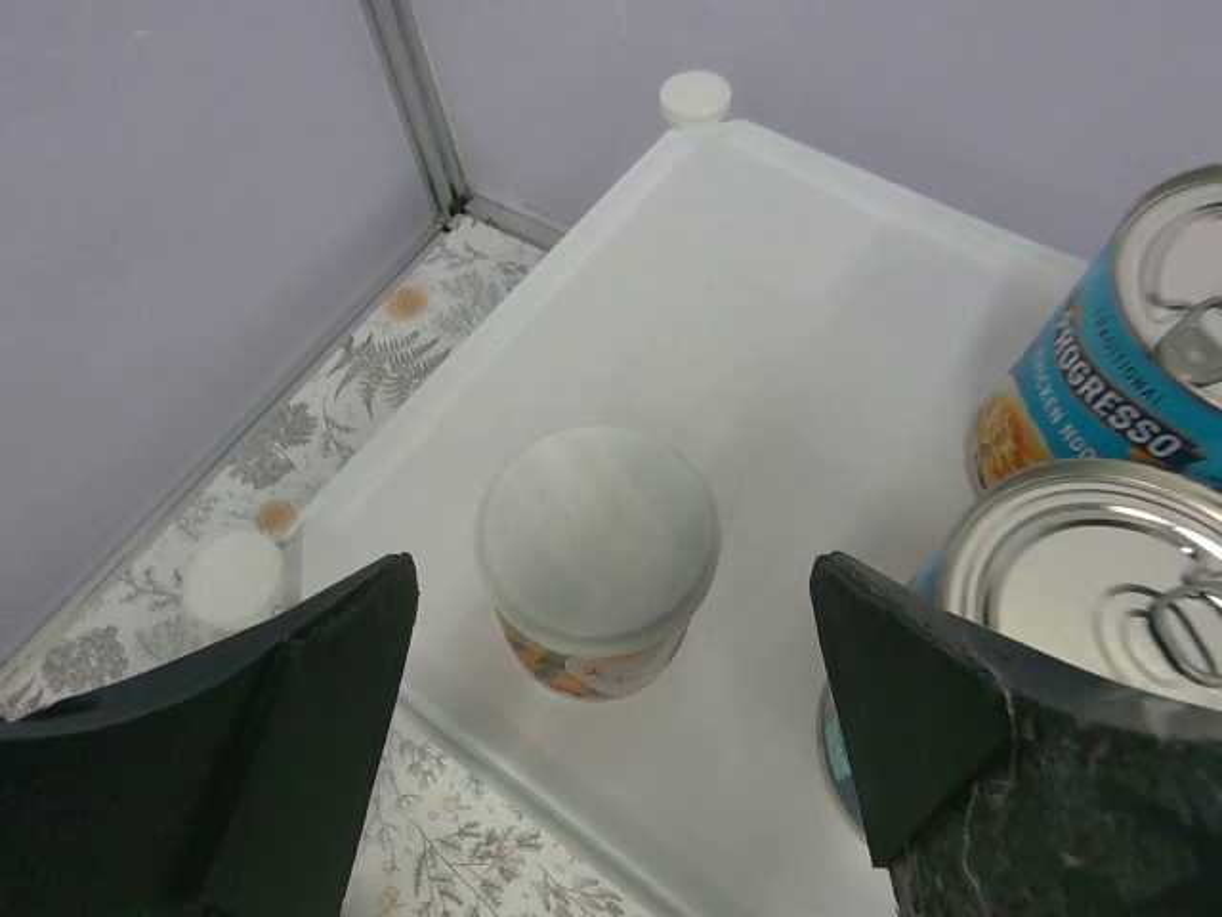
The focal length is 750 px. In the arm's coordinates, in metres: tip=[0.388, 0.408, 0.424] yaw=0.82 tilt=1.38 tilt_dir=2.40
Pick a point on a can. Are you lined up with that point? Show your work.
Can: pixel (1117, 381)
Where the gripper would land if lowered straight down: (625, 623)
Error right in the image ≈ 0.129 m
Error up in the image ≈ 0.058 m
Image right, in the arm's axes = (cos(yaw), sin(yaw)) = (cos(0.82), sin(0.82)) = (0.682, 0.731)
Image up, in the arm's axes = (-sin(yaw), cos(yaw)) = (-0.731, 0.682)
Move = error right × image right + error up × image up = 0.129 × (0.682, 0.731) + 0.058 × (-0.731, 0.682) = (0.046, 0.134) m
Goal = tip + move = (0.388, 0.408) + (0.046, 0.134) = (0.434, 0.542) m
Length of the move = √(0.046² + 0.134²) = 0.142 m
Lined up (within 0.02 m)? 0.142 ≥ 0.02, so no
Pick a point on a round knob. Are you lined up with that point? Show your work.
Round knob: pixel (694, 96)
Where the gripper would land if lowered straight down: (625, 623)
Error right in the image ≈ 0.032 m
Error up in the image ≈ 0.282 m
Image right, in the arm's axes = (cos(yaw), sin(yaw)) = (cos(0.82), sin(0.82)) = (0.682, 0.731)
Image up, in the arm's axes = (-sin(yaw), cos(yaw)) = (-0.731, 0.682)
Move = error right × image right + error up × image up = 0.032 × (0.682, 0.731) + 0.282 × (-0.731, 0.682) = (-0.184, 0.216) m
Goal = tip + move = (0.388, 0.408) + (-0.184, 0.216) = (0.204, 0.624) m
Length of the move = √((-0.184)² + 0.216²) = 0.284 m
Lined up (within 0.02 m)? 0.284 ≥ 0.02, so no
